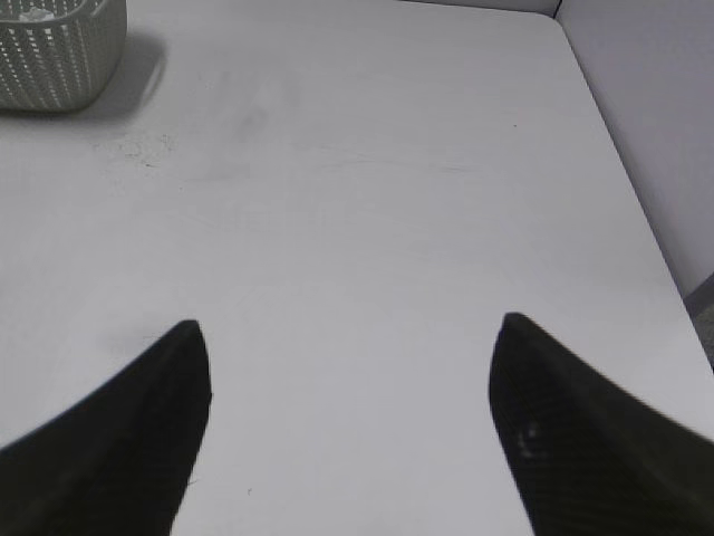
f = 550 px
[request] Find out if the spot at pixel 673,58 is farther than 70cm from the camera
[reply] nope
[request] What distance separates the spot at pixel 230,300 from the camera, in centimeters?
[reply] about 35.5cm
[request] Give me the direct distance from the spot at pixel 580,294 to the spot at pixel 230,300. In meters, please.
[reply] about 0.241m
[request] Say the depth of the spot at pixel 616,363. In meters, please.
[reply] about 0.352m
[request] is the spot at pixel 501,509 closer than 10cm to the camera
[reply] nope
